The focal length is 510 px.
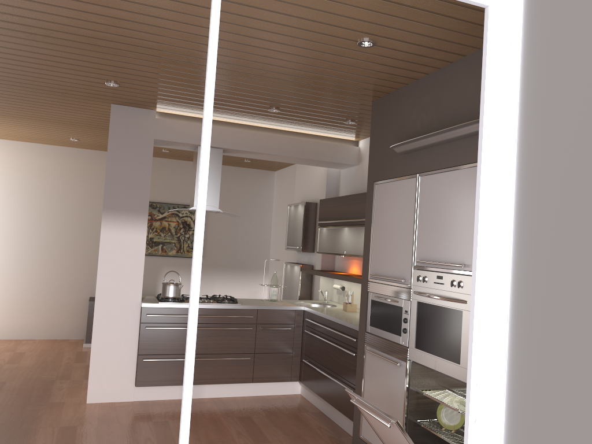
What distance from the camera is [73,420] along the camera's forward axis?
4.12 m

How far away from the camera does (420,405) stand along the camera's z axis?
11.1 feet

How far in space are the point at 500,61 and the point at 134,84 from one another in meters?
2.96

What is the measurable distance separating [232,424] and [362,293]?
5.11ft

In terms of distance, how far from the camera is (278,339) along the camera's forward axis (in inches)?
201

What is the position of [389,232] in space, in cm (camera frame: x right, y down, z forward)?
(68, 7, 371)

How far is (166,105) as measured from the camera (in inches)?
182

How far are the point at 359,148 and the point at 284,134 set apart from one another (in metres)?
0.86

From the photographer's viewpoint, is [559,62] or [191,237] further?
[191,237]

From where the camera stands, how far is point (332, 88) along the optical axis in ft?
12.5

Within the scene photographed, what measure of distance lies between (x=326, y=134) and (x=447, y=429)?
3167mm

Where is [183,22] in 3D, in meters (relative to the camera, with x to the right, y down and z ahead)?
(-0.62, -1.10, 2.82)

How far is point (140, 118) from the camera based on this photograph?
15.7 feet

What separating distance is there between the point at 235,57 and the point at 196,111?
154 cm

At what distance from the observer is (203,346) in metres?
4.85

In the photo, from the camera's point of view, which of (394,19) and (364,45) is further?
(364,45)

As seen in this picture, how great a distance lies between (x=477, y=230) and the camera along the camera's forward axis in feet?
6.32

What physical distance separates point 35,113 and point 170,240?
292 cm

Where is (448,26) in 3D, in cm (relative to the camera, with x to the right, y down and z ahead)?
(79, -101, 265)

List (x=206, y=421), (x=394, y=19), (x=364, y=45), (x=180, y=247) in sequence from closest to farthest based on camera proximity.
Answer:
(x=394, y=19) < (x=364, y=45) < (x=206, y=421) < (x=180, y=247)

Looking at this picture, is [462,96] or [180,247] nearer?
[462,96]

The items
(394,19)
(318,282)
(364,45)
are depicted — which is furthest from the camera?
(318,282)

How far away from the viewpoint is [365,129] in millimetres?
5026
